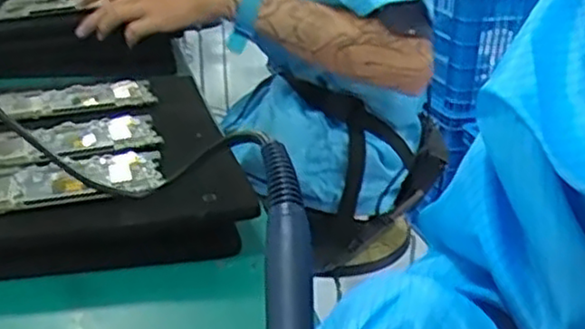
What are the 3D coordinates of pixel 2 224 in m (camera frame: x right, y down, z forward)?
(-0.186, 0.038, 0.463)

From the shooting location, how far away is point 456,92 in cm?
166.4

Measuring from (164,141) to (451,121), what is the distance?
4.040 ft

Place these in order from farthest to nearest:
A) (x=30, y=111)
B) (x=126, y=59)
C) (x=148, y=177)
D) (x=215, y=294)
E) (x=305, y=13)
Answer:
(x=126, y=59) > (x=305, y=13) > (x=30, y=111) > (x=148, y=177) > (x=215, y=294)

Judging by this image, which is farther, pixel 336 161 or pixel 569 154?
pixel 336 161

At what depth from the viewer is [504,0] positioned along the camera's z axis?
164.0cm

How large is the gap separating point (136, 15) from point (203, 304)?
444 mm

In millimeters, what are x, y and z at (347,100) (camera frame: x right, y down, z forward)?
(75, -88, 991)

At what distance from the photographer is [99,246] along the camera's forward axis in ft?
1.521

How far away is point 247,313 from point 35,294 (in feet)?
0.439

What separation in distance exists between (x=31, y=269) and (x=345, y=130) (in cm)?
57.1

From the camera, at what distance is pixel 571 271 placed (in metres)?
0.315

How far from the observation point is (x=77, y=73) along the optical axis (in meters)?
0.864

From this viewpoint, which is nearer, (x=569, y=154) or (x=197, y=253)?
(x=569, y=154)

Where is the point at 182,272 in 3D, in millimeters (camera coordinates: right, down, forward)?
(-73, 71, 479)

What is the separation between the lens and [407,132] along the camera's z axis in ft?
3.339

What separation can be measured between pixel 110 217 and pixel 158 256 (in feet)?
0.136

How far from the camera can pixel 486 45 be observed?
166.2 cm

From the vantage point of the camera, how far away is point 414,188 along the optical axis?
105.0 cm

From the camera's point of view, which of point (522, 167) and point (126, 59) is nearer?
point (522, 167)

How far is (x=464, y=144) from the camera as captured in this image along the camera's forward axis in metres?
1.752

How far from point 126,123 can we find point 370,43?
1.024 feet

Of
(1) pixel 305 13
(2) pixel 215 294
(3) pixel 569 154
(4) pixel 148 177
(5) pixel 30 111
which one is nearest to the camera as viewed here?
(3) pixel 569 154
